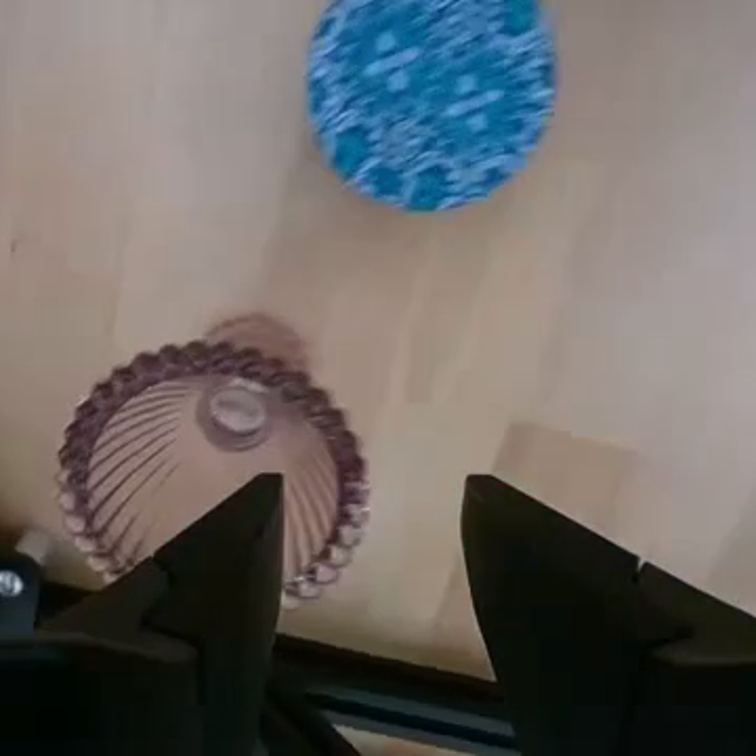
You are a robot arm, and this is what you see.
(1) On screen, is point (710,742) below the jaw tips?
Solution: Yes.
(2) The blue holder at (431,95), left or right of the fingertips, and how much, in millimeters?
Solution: Best guess: 20 millimeters right.
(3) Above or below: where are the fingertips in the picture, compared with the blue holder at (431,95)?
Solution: The fingertips appear below the blue holder at (431,95) in the picture.
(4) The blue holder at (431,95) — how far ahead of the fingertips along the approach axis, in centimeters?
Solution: Estimated 8.6 centimeters.
